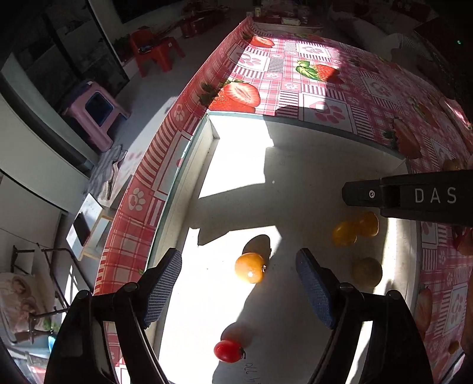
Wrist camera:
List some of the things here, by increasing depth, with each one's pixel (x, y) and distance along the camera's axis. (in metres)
- red cherry tomato: [228, 351]; 0.095 m
- yellow cherry tomato: [249, 267]; 0.116 m
- yellow cherry tomato: [367, 225]; 0.118 m
- yellow cherry tomato: [344, 234]; 0.119 m
- white shallow box: [245, 177]; 0.160 m
- small wooden stool: [97, 217]; 0.597 m

